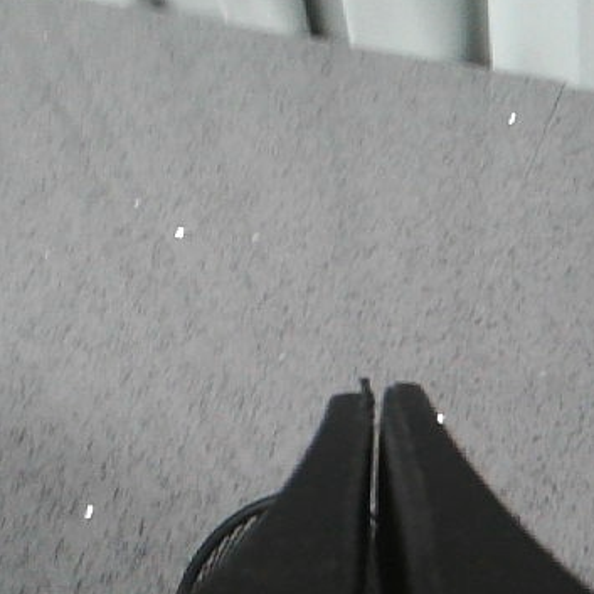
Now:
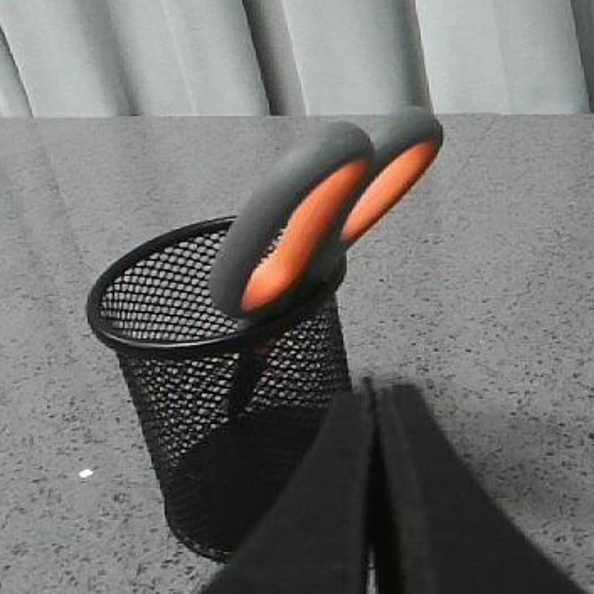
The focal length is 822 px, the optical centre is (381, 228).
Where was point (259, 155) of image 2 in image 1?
[300, 118]
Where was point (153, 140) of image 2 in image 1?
[182, 64]
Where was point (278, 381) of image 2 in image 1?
out of view
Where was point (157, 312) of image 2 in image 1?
hidden
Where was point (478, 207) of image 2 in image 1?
[533, 265]
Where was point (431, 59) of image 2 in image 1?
[496, 10]
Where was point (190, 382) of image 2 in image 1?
out of view
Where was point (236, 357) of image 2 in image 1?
out of view
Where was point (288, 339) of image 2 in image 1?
out of view
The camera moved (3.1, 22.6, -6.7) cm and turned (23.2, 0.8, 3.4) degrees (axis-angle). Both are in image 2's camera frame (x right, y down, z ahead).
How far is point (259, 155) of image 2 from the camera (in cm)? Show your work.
In image 1: (300, 118)
Lens distortion: small
Without the rotation = (300, 118) rotated by (-23.2, -0.8, -3.4) degrees = (289, 463)
Disparity in y = 463 - 155 = 308 px
Pixels from centre = 463 - 228 = 235 px
Depth = (focal length · move down - pixels from centre · move ahead) / disparity = (822 · 22.6 - 235 · (-6.7)) / 308 = (18577.2 - (-1574.5)) / 308 = 20151.7 / 308 = 65.4 cm
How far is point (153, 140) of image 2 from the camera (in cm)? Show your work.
In image 1: (182, 64)
Lens distortion: small
Without the rotation = (182, 64) rotated by (-23.2, -0.8, -3.4) degrees = (169, 414)
Disparity in y = 414 - 140 = 274 px
Pixels from centre = 414 - 228 = 186 px
Depth = (focal length · move down - pixels from centre · move ahead) / disparity = (822 · 22.6 - 186 · (-6.7)) / 274 = (18577.2 - (-1246.2)) / 274 = 19823.4 / 274 = 72.3 cm
